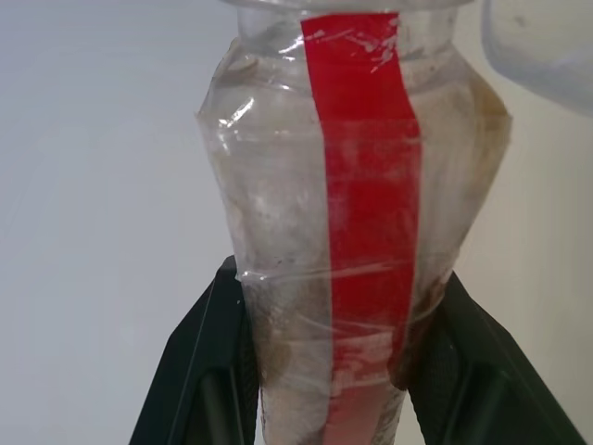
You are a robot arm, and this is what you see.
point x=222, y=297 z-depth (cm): 7
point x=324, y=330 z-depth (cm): 6
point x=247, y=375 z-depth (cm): 7
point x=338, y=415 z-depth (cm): 7
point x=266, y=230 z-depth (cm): 6
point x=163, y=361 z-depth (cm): 6
